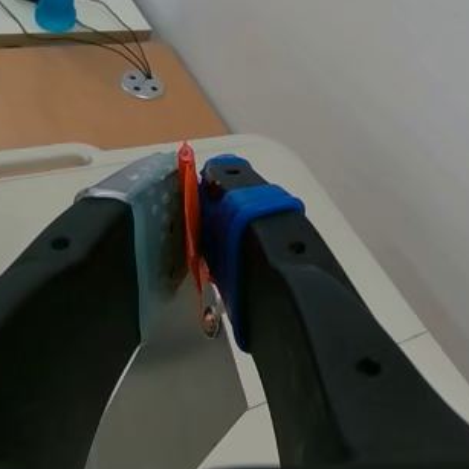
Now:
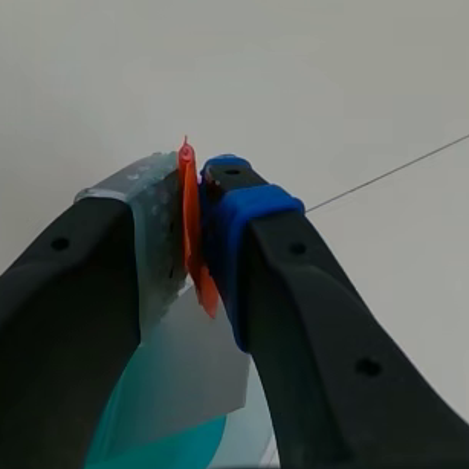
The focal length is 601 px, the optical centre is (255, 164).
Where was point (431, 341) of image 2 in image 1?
out of view
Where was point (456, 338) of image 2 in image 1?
out of view
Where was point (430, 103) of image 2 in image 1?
hidden
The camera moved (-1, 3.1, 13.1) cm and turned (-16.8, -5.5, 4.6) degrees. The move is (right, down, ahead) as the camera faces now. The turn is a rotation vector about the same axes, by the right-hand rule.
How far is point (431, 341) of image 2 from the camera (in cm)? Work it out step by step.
Match in image 1: out of view, so can't triangulate
Depth ≈ 28.9 cm
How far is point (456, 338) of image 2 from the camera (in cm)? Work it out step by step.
Match in image 1: out of view, so can't triangulate
Depth ≈ 29.2 cm
